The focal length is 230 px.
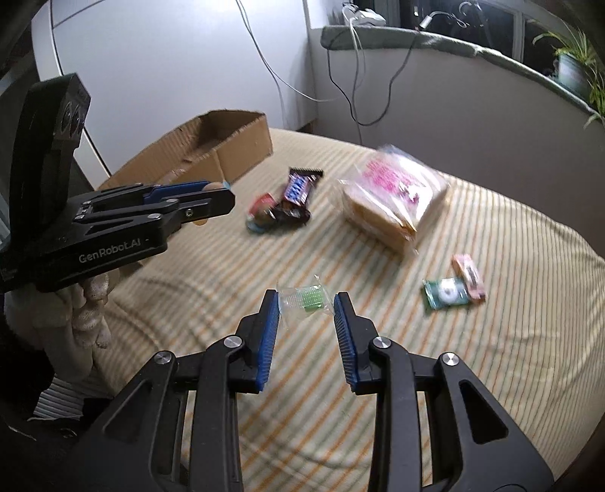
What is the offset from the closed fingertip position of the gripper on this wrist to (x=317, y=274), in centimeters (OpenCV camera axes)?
(1.1, -0.7, 6.8)

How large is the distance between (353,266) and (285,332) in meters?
0.080

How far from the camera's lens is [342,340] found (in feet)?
0.294

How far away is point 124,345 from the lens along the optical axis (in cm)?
16.0

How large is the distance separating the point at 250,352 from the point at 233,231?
0.184m

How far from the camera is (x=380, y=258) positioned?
0.651 ft

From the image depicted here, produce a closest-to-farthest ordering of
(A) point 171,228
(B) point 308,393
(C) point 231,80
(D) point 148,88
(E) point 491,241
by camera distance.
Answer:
(A) point 171,228 → (B) point 308,393 → (E) point 491,241 → (D) point 148,88 → (C) point 231,80

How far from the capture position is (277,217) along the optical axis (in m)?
0.230

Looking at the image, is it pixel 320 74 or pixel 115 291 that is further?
pixel 320 74

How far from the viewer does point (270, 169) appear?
0.307 m

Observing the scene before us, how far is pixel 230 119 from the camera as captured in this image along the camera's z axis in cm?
34.7

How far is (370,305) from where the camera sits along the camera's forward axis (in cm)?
17.3

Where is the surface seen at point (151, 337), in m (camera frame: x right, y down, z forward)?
(-0.139, 0.090, 0.166)

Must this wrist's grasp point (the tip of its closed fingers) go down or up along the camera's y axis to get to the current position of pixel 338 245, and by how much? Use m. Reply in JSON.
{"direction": "up", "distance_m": 0.031}

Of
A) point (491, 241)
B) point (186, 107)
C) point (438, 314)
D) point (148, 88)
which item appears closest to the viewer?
point (438, 314)

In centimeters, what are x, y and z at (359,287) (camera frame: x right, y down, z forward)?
(4.5, 3.9, 18.5)

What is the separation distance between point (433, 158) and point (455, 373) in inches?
25.34

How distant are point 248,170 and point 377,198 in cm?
18.9

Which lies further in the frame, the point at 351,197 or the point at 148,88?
the point at 148,88

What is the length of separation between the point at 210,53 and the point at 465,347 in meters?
0.595

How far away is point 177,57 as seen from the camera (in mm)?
288

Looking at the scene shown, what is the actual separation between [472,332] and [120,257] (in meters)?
0.234

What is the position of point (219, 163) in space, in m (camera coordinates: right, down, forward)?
(-0.101, -0.092, 0.259)

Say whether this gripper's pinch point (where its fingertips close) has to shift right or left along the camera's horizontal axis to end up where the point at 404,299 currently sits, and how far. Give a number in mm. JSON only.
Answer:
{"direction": "right", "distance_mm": 80}

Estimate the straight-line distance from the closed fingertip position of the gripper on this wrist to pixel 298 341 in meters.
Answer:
0.050

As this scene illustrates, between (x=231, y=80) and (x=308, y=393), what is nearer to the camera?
(x=308, y=393)

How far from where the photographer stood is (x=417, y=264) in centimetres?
18.9
